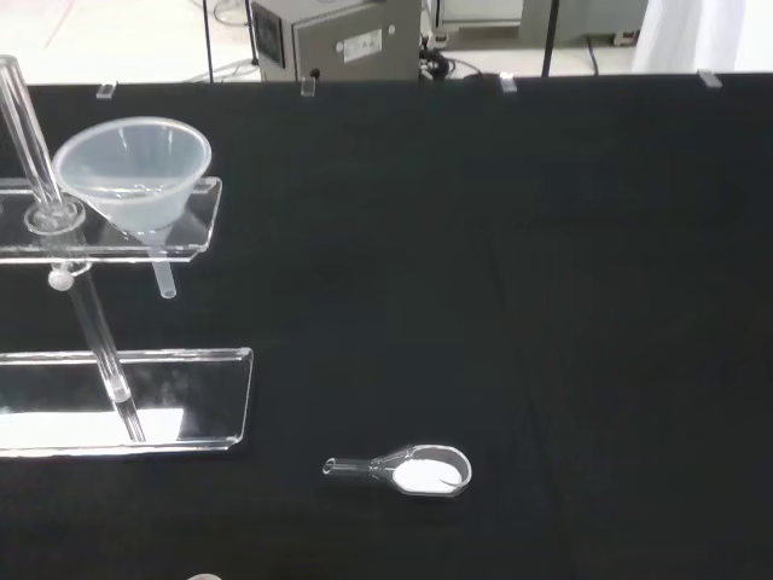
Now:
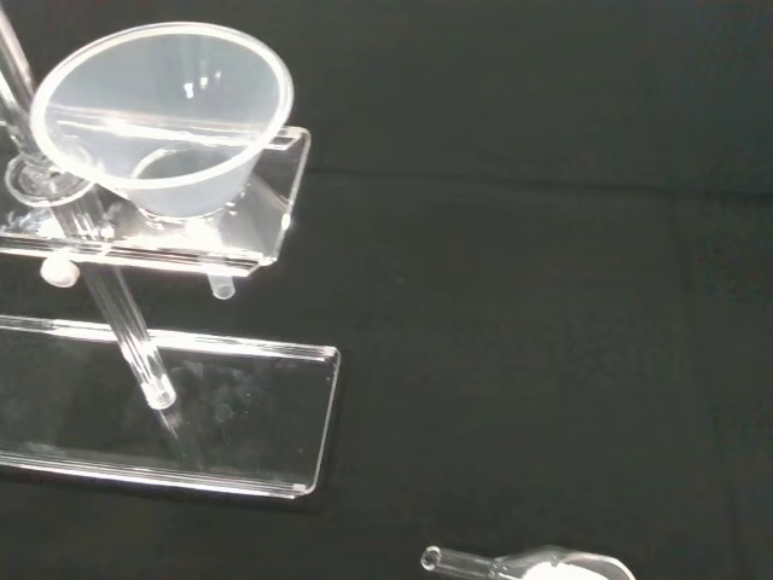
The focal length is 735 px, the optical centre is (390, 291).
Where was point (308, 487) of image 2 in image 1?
[237, 437]
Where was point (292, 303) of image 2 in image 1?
[213, 324]
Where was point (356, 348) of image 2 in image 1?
[266, 350]
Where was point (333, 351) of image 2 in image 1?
[248, 350]
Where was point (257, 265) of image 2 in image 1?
[193, 254]
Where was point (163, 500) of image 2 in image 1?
[128, 462]
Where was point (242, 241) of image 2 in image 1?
[182, 241]
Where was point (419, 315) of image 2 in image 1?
[310, 322]
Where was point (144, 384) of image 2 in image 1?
[106, 381]
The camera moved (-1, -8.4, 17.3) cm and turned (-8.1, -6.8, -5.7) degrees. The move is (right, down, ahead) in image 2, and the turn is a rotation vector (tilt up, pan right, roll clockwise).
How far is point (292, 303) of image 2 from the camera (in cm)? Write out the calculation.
Match in image 1: (213, 324)
Lens distortion: small
Corrected for the turn = (213, 324) rotated by (8.1, 6.8, 5.7) degrees = (305, 207)
Shift in y = 207 − 303 = -96 px
Pixels from centre = 207 − 291 = -84 px
Depth = (focal length × move down − pixels from centre × move ahead) / shift = (735 × (-8.4) − (-84) × 17.3) / (-96) = (-6174 − (-1453.2)) / (-96) = -4720.8 / (-96) = 49.2 cm
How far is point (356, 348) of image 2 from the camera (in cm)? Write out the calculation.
Match in image 1: (266, 350)
Lens distortion: small
Corrected for the turn = (266, 350) rotated by (8.1, 6.8, 5.7) degrees = (354, 238)
Shift in y = 238 − 348 = -110 px
Pixels from centre = 238 − 291 = -53 px
Depth = (focal length × move down − pixels from centre × move ahead) / shift = (735 × (-8.4) − (-53) × 17.3) / (-110) = (-6174 − (-916.9)) / (-110) = -5257.1 / (-110) = 47.8 cm
